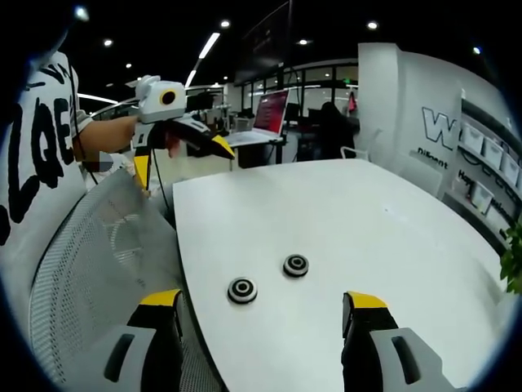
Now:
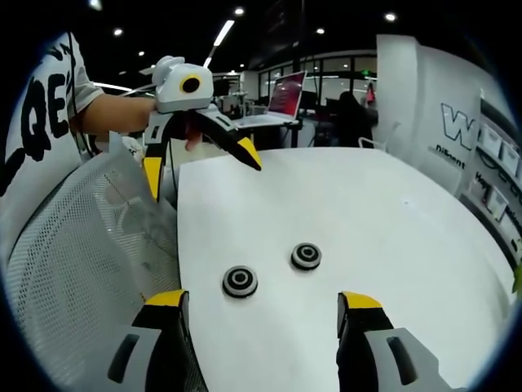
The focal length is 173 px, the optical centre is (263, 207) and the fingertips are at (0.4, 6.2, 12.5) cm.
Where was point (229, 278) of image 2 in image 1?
[233, 287]
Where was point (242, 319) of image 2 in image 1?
[246, 323]
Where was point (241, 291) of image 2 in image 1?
[243, 297]
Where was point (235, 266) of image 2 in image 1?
[237, 277]
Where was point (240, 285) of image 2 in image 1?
[243, 293]
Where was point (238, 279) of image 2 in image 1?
[241, 288]
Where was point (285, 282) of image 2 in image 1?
[279, 289]
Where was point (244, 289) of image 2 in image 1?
[246, 296]
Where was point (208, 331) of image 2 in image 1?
[219, 334]
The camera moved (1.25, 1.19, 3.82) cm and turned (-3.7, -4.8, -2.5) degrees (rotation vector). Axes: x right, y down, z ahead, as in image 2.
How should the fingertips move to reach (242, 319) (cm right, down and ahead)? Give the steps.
Same point in image 1: (246, 323)
Lens distortion: large, but it mostly cancels out here
Without the rotation = (246, 323) rotated by (3.7, 4.8, 2.5) degrees = (256, 306)
Shift in x = 256 - 242 = 14 px
Pixels from centre = 256 - 263 = -7 px
Depth = (focal length · move right - pixels from centre · move ahead) / shift = (173 · 1.25 - (-7) · 3.82) / 14 = (216.25 - (-26.74)) / 14 = 242.99 / 14 = 17.4 cm
Right of the camera ≈ -2.4 cm
Down from the camera ≈ 13.3 cm
From the fingertips = (right, down, depth) - fingertips = (-2.4, 13.3, 17.4) - (0.4, 6.2, 12.5) = (-2.8, 7.1, 4.9) cm
Is that point where the fingertips would close? no
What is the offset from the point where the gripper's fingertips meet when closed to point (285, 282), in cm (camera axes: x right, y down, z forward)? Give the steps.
Same point in image 1: (279, 289)
Lens distortion: small
Without the rotation = (279, 289) rotated by (3.7, 4.8, 2.5) degrees = (290, 277)
Shift in x = 290 - 285 = 5 px, too small to triangulate
Estimated depth ≈ 20.9 cm
Right of the camera ≈ 2.9 cm
Down from the camera ≈ 9.8 cm
From the fingertips = (right, down, depth) - fingertips = (2.9, 9.8, 20.9) - (0.4, 6.2, 12.5) = (2.5, 3.6, 8.4) cm
Is that point where the fingertips would close? no
